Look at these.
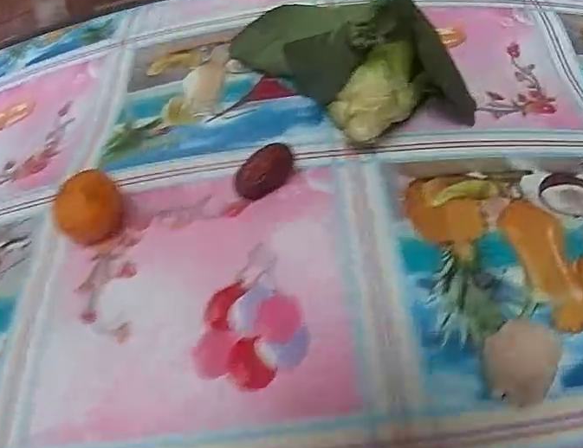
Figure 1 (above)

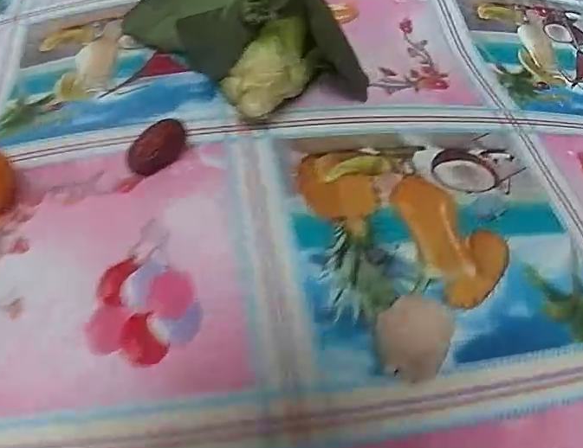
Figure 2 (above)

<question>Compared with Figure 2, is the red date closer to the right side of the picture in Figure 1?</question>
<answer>Yes</answer>
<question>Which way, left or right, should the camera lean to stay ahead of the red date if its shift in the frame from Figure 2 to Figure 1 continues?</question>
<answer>Right</answer>
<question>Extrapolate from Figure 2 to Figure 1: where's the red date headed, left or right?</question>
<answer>Right</answer>
